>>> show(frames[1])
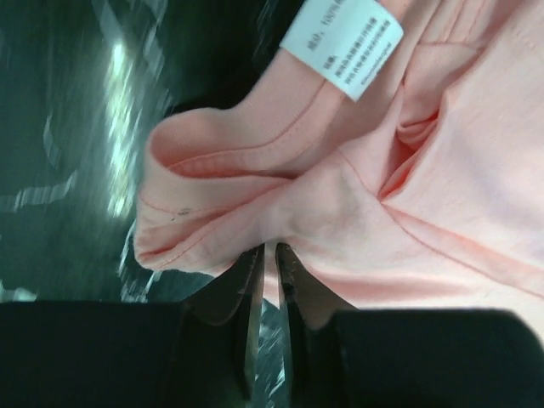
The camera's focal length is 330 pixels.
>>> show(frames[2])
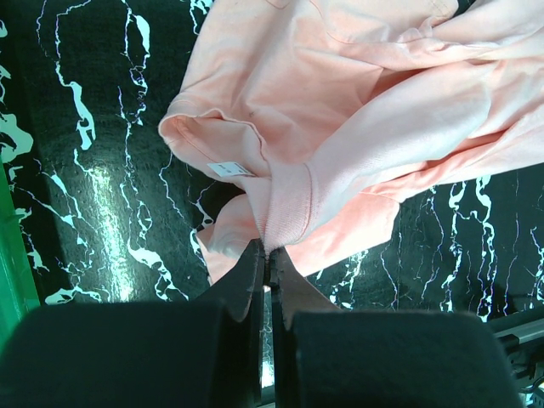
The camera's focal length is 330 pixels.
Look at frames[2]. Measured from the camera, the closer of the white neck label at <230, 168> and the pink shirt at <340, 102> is the white neck label.
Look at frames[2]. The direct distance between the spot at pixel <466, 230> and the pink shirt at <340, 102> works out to 0.24 meters.
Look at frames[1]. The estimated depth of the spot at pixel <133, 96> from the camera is 0.11 meters.
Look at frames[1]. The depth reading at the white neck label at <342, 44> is 0.10 meters.
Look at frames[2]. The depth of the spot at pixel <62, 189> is 0.27 meters.
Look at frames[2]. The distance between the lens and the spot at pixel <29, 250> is 0.27 meters.
